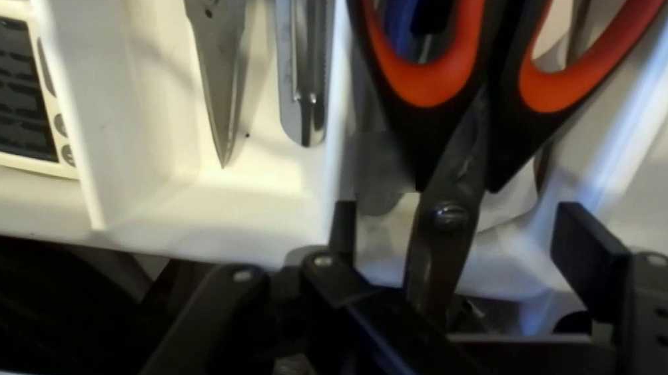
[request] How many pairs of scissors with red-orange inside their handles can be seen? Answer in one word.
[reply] One
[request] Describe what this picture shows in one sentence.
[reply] A white drawer organizer holds red-orange and black scissors, a utility knife, a pointed metal blade and part of a device with a digital display, with black gripper parts in the foreground.
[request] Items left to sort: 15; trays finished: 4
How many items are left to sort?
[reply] There are 15 items left to sort.
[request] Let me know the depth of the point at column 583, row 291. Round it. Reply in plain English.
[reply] Along the camera's viewing axis, the point at column 583, row 291 is 5 inches out.
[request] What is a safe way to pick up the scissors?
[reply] By the handles, with blades closed.
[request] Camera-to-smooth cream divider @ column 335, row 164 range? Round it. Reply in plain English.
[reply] In camera coordinates, the smooth cream divider @ column 335, row 164 has a depth of 7 inches.
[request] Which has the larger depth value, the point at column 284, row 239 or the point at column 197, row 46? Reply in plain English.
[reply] Of the point at column 284, row 239 and the point at column 197, row 46, the one sitting further away is the point at column 284, row 239.
